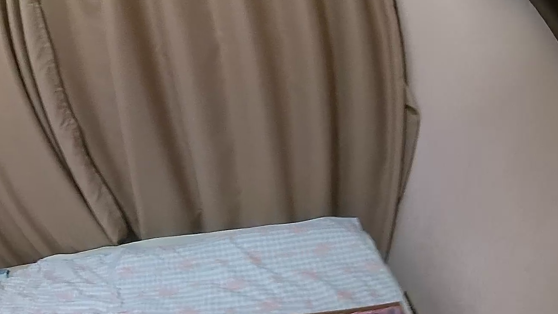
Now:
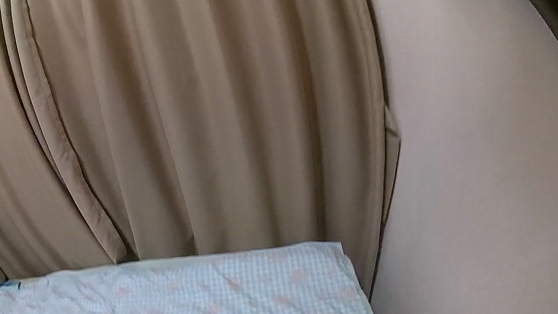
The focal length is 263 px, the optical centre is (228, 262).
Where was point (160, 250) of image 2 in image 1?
[166, 228]
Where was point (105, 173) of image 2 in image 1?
[107, 145]
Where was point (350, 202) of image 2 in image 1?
[365, 179]
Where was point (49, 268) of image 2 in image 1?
[40, 253]
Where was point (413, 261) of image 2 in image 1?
[434, 234]
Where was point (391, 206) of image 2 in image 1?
[407, 182]
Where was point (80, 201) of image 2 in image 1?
[80, 174]
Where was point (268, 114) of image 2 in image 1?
[289, 85]
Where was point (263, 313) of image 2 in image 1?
[290, 288]
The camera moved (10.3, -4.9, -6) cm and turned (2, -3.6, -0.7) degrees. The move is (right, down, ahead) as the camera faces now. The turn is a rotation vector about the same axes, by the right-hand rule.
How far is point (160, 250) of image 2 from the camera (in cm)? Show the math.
Match in image 1: (166, 228)
Lens distortion: small
Without the rotation = (166, 228) rotated by (-2, 3.6, 0.7) degrees = (184, 237)
Parallax in x = 184 - 160 = 24 px
Pixels from centre = 184 - 228 = -44 px
Depth = (focal length * move right - pixels from centre * move ahead) / parallax = (263 * 10.3 - (-44) * (-6)) / 24 = (2708.9 - 264) / 24 = 2444.9 / 24 = 101.9 cm
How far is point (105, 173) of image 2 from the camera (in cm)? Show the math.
Match in image 1: (107, 145)
Lens distortion: too large to triangulate
Depth by eye ≈ 89.1 cm
